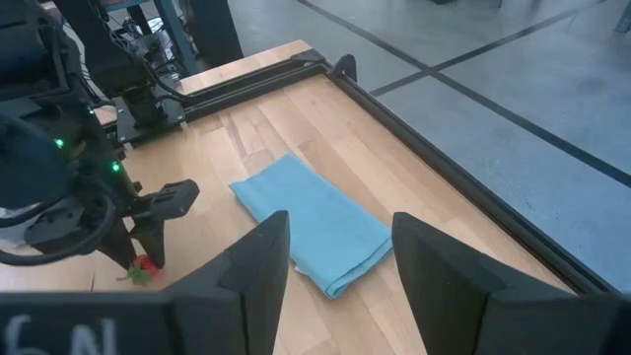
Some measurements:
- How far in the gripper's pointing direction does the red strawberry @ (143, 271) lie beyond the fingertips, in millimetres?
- 230 mm
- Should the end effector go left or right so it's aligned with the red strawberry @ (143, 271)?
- Left
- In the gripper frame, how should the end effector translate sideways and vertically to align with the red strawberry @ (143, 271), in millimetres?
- Left: 222 mm and down: 192 mm
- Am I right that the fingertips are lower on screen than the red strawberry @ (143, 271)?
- No
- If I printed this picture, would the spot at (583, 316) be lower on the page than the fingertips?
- Yes
